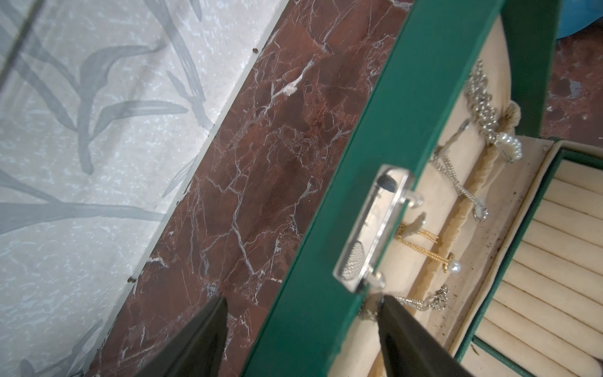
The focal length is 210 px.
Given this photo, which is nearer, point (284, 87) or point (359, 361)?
point (359, 361)

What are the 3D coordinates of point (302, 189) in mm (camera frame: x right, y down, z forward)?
(3, 3, 303)

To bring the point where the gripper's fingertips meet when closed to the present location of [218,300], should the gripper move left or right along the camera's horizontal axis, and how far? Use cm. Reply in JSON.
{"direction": "left", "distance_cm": 3.6}

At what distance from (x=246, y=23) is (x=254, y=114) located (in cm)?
16.7

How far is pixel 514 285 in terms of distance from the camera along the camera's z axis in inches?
6.22

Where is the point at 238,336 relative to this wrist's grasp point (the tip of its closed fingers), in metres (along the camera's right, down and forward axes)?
(-0.088, 0.150, 0.207)

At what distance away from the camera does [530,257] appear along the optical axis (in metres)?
0.16

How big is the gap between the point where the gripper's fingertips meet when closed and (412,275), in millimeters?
89

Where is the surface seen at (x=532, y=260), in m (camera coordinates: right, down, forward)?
(0.172, 0.051, 0.156)

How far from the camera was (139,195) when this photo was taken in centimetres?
38.9

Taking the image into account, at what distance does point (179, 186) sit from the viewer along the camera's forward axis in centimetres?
42.7

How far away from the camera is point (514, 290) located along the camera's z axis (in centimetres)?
15.7

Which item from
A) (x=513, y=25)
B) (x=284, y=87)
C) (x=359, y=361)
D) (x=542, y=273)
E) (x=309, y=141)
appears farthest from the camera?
(x=284, y=87)

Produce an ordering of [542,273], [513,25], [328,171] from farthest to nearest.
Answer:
[328,171]
[542,273]
[513,25]

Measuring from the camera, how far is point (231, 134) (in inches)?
15.00

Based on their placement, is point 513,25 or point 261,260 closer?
point 513,25

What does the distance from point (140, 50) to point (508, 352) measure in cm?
50.1

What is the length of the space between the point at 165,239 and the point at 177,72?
28.1 centimetres

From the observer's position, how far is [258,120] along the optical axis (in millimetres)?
361

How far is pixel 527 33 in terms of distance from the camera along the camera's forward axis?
10.4 cm

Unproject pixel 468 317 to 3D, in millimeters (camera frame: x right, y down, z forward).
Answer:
(128, 93, 160)

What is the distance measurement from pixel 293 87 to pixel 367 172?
1.041 feet

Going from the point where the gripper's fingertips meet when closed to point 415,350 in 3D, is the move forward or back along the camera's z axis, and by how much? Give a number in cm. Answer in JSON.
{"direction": "back", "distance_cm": 2.9}

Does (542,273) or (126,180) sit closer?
(542,273)

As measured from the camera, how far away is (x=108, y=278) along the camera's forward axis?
0.41 meters

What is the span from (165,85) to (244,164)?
172 millimetres

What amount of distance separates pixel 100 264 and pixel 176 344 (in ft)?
1.56
